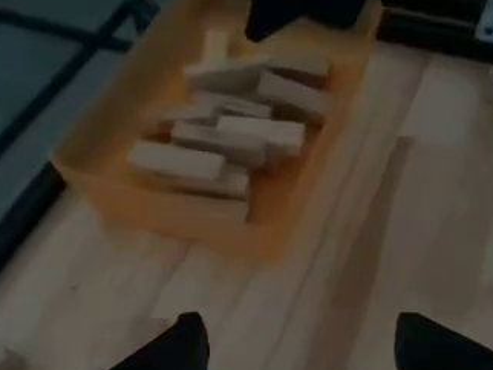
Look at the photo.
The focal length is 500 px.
With pixel columns counted from the left edge, is the centre column minus the orange tray at [147, 87]'s column negative or positive? Answer: Positive.
If you read the photo like a line of Hebrew text, does the tan wooden block at [164, 159] come before or after the middle? Answer: After.
To drag the tan wooden block at [164, 159] toward the centre of the photo, which way should it be pulled, right or left? Answer: Right.
